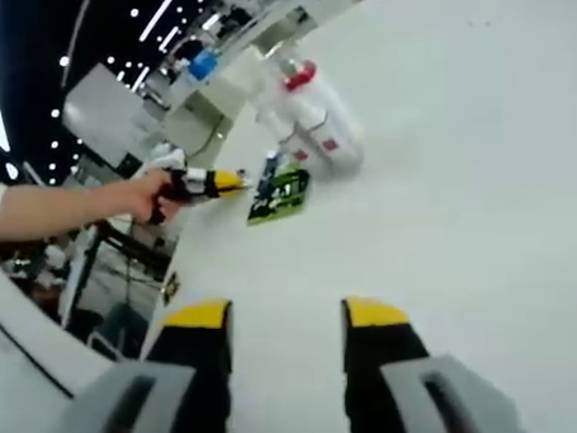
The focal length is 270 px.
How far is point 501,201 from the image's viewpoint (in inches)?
6.65

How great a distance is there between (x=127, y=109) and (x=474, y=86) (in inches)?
191.68

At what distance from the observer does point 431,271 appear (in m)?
0.19

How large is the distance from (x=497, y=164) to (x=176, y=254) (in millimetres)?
583

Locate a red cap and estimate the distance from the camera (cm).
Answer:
(302,76), 25.3 cm

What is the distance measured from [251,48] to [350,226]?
8.85 inches

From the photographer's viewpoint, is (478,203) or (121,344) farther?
(121,344)

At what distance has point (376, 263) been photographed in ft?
0.76

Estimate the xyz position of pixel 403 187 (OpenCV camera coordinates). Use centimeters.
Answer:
(11.7, -2.7, 25.1)

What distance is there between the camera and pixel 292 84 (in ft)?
0.86

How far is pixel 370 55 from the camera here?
0.43 metres

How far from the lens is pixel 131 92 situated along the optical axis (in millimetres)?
3726

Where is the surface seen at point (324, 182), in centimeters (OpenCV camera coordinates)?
(4.6, -4.4, 34.2)

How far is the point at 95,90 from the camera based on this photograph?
3292mm

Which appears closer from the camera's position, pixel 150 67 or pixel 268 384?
pixel 268 384

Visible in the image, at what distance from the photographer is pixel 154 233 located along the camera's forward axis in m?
2.00

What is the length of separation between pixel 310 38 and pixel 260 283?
84.5 centimetres

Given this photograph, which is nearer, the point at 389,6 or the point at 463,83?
the point at 463,83

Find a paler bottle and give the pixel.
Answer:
(270,117)
